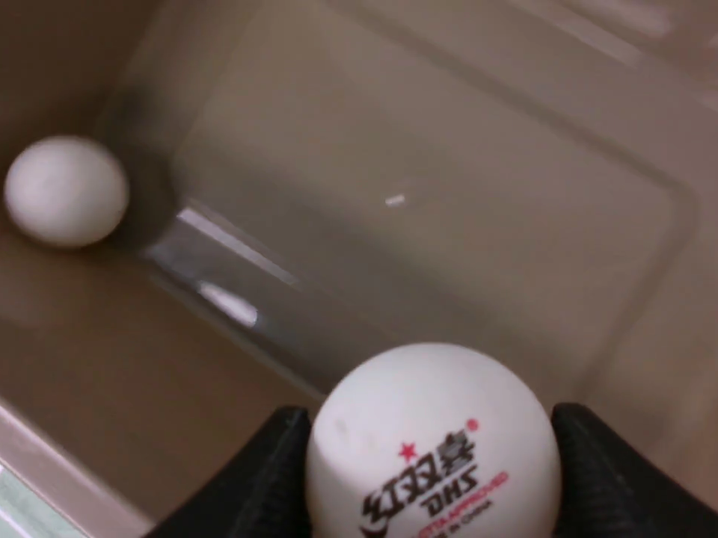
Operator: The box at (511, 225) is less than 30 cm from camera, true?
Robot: Yes
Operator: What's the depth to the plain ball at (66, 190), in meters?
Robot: 0.227
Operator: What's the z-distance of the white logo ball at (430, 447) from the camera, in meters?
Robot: 0.091
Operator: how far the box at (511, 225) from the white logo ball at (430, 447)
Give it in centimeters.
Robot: 15.2
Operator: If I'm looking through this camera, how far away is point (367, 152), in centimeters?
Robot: 24.8
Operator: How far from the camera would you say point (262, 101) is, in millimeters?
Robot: 261
